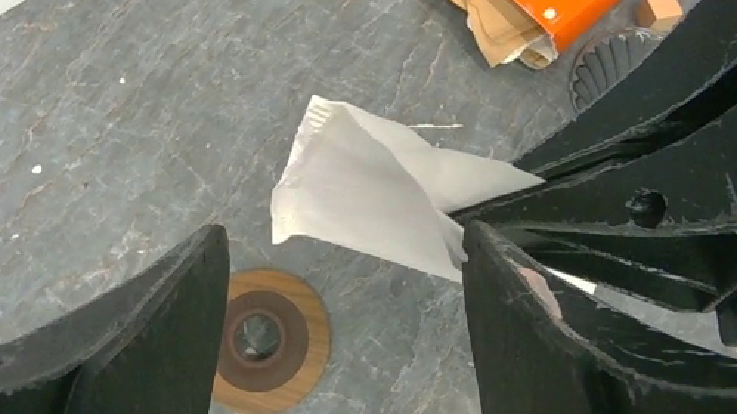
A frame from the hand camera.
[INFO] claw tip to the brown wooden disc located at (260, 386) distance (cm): 32.5
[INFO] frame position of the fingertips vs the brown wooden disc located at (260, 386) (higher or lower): higher
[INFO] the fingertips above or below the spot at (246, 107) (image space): below
